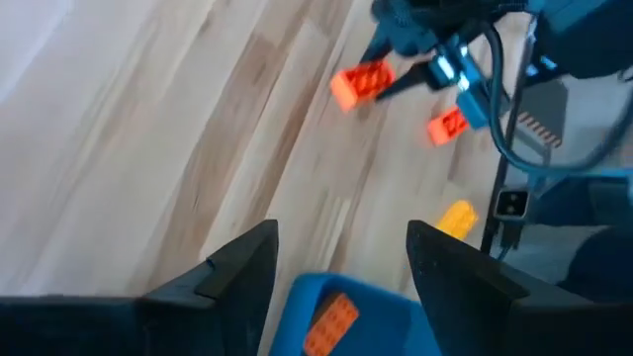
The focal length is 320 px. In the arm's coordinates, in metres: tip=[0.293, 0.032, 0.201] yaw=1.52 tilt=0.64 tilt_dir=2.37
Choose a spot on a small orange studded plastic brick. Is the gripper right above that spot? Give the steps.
Small orange studded plastic brick: at (334, 321)
Spot straight below the gripper: (229, 225)
Offset right in the picture ≈ 0.103 m
Offset up in the picture ≈ -0.097 m
Picture right, in the arm's axes = (cos(yaw), sin(yaw)) = (cos(1.52), sin(1.52)) = (0.051, 0.999)
Picture up, in the arm's axes = (-sin(yaw), cos(yaw)) = (-0.999, 0.051)
Move = offset right × picture right + offset up × picture up = 0.103 × (0.051, 0.999) + (-0.097) × (-0.999, 0.051) = (0.102, 0.098) m
Target = tip + move = (0.293, 0.032) + (0.102, 0.098) = (0.395, 0.130) m
Distance to move = √(0.102² + 0.098²) = 0.141 m
Lined up (within 0.02 m)? 0.141 ≥ 0.02, so no
